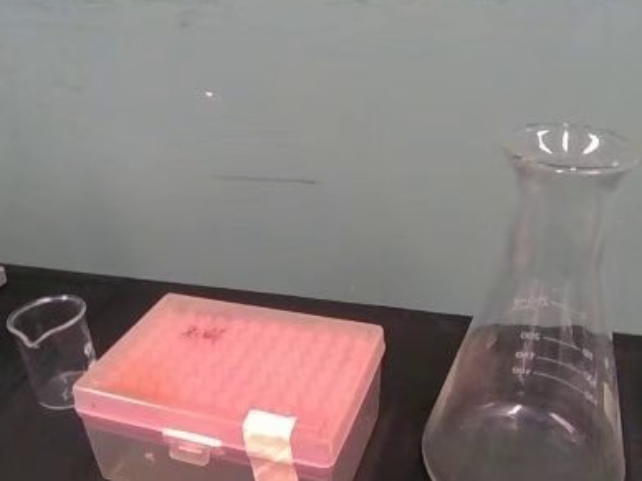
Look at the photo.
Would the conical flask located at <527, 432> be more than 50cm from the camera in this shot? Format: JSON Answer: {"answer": false}
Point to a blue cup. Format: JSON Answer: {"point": null}
